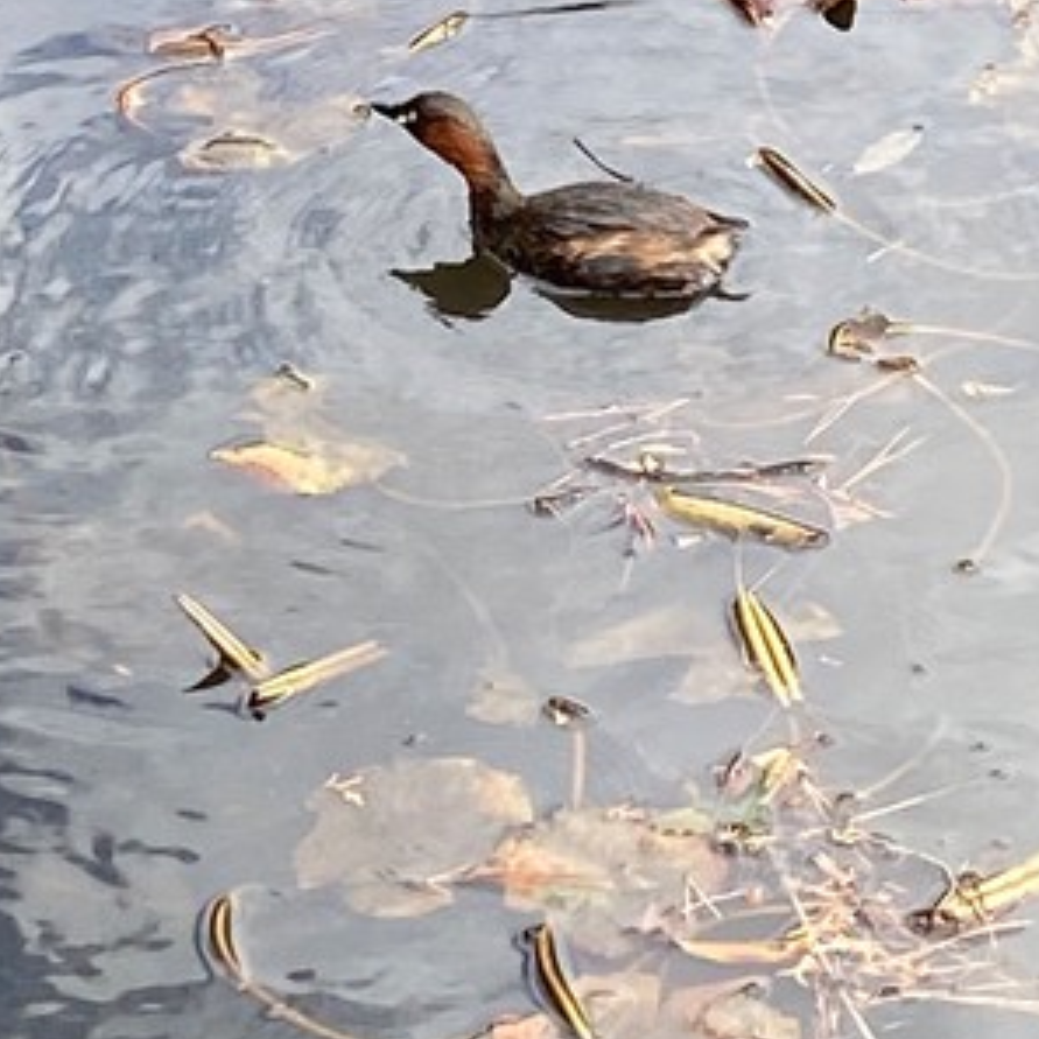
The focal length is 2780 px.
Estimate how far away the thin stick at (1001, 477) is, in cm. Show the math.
Edge pixels: (923, 372), (968, 573)
True size ≈ 29.2 cm
Size in the image = sqrt((968 - 923)^2 + (573 - 372)^2) = 206 px
Depth = focal length * true size / size in the image = 2780 * 29.2 / 206 = 394.1 cm
